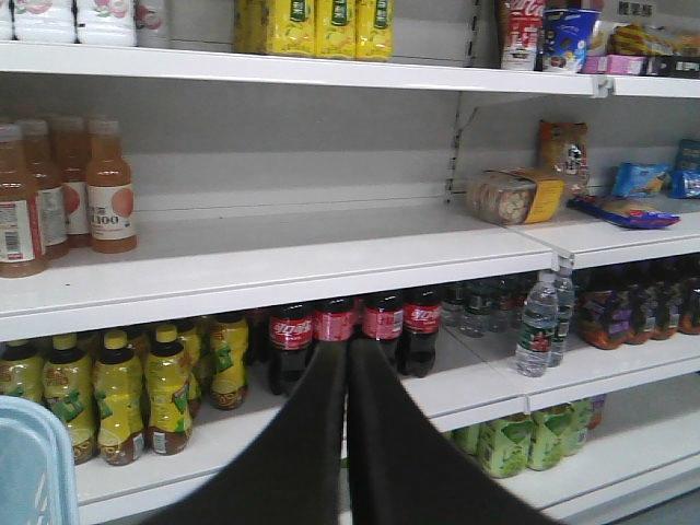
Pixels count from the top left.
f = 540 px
Need the vertical delta between the gripper's pointing axis and the blue snack tub near [37, 487] in gripper coordinates.
down: 7.5 in

how far left or right do the fingers have to go to be in line with the blue snack tub near [37, 487]
left: 7.5 in

Need depth of the blue snack tub near [37, 487] from the camera.
13.4 in

